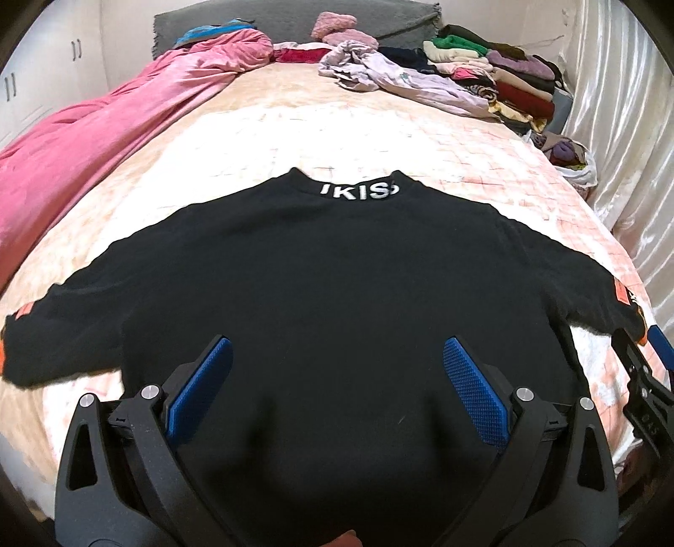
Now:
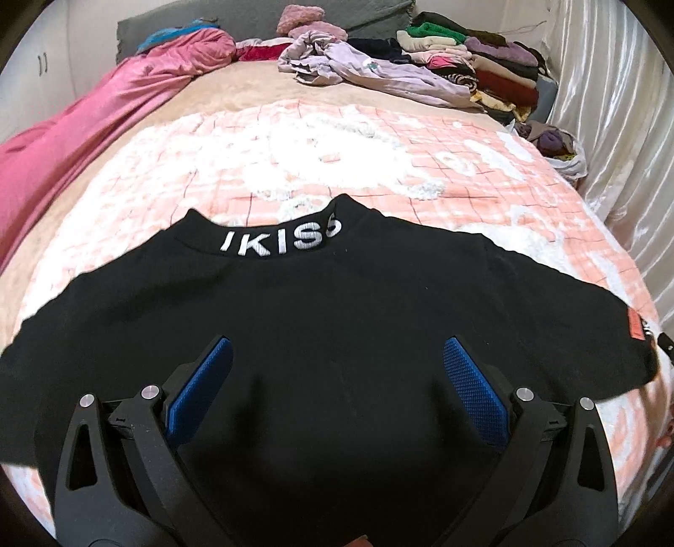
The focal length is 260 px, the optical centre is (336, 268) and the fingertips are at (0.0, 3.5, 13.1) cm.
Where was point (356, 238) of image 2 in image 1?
[408, 197]
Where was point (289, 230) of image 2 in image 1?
[367, 186]
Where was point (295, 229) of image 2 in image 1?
[371, 185]
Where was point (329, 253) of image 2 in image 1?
[391, 205]
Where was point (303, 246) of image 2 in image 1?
[376, 196]
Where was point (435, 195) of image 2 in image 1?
[458, 180]
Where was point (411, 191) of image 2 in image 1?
[441, 175]
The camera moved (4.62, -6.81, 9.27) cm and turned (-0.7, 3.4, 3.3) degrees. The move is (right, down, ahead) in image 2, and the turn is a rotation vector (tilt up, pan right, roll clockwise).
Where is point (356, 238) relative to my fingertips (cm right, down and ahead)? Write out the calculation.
Same point in image 1: (408, 197)
Lens distortion: too large to triangulate
Depth by eye ≈ 19.6 cm
Right of the camera = (x - centre x) * depth / focal length = (356 - 336) * 19.6 / 260 = 1.5 cm
Down from the camera = (y - centre y) * depth / focal length = (238 - 268) * 19.6 / 260 = -2.3 cm
Offset = (right, down, depth) - fingertips = (1.5, -2.3, 19.6) - (0.0, 3.5, 13.1) = (1.5, -5.8, 6.5) cm
Between the fingers? no
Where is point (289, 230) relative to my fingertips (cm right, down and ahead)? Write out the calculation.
Same point in image 1: (367, 186)
Lens distortion: small
Corrected for the turn = (367, 186) rotated by (0.7, -3.4, -3.3) degrees = (347, 182)
Disparity in x = 347 - 289 = 58 px
Pixels from centre = 347 - 336 = 11 px
Depth = (focal length * move right - pixels from centre * move ahead) / disparity = (260 * 4.62 - 11 * 9.27) / 58 = (1201.2 - 101.97) / 58 = 1099.23 / 58 = 19.0 cm
Right of the camera = (x - centre x) * depth / focal length = (289 - 336) * 19.0 / 260 = -3.4 cm
Down from the camera = (y - centre y) * depth / focal length = (230 - 268) * 19.0 / 260 = -2.8 cm
Offset = (right, down, depth) - fingertips = (-3.4, -2.8, 19.0) - (0.0, 3.5, 13.1) = (-3.4, -6.3, 5.9) cm
Between the fingers? no
